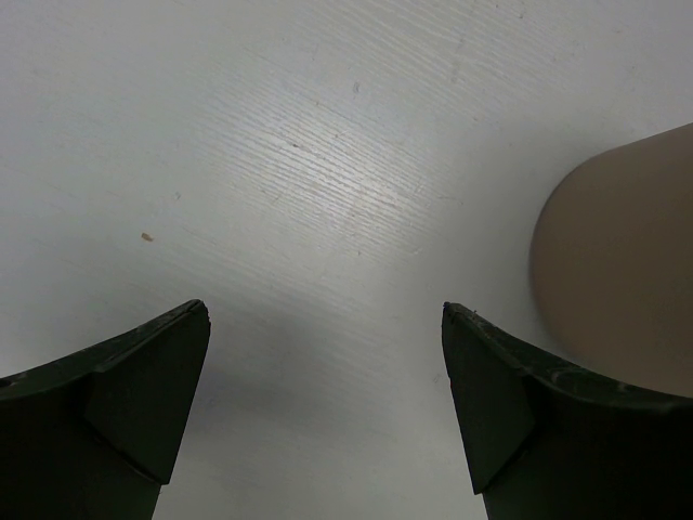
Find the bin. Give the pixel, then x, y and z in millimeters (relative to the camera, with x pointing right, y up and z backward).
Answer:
(617, 271), at (135, -4, -204)

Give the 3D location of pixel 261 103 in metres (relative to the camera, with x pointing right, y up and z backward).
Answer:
(-0.045, 0.094, -0.249)

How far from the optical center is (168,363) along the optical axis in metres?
0.115

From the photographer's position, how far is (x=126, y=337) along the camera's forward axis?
106 millimetres

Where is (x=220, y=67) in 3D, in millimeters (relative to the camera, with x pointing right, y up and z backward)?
(-68, 113, -244)

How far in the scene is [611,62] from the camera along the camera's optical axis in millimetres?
281

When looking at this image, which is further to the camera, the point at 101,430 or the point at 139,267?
the point at 139,267

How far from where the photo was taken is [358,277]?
0.265 m

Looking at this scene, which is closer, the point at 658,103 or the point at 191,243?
the point at 191,243

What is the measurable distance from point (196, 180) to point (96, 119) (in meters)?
0.063

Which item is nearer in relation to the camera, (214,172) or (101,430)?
(101,430)

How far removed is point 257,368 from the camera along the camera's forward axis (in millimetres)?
259

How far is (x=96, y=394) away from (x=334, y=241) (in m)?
0.188

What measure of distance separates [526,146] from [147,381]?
264 millimetres

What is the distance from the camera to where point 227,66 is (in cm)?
24.4

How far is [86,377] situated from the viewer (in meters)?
0.080

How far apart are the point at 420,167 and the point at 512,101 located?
0.249ft

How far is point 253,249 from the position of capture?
25.4cm
